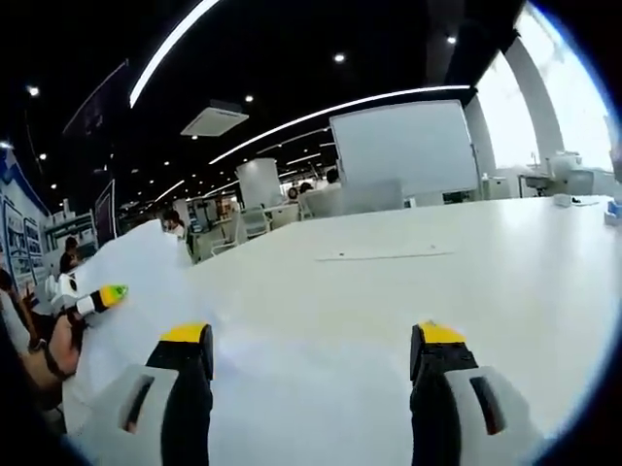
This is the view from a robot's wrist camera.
Q: Not the pixel distance, the real one: how far is the point at 231,276 from the point at 395,149? Roughly is fine.
A: Approx. 1115 mm
Q: Depth of the point at 395,149 from the viewer? Roughly is fine.
A: Approx. 1080 mm
Q: For this image, is the point at 416,275 less than 600 mm away from the camera? Yes or no?
A: Yes
Q: Can you measure the point at 430,288 to the point at 259,285? Roughly is fine.
A: Approx. 290 mm
Q: what depth is the point at 430,288 at
Roughly is fine.
A: Approx. 231 mm
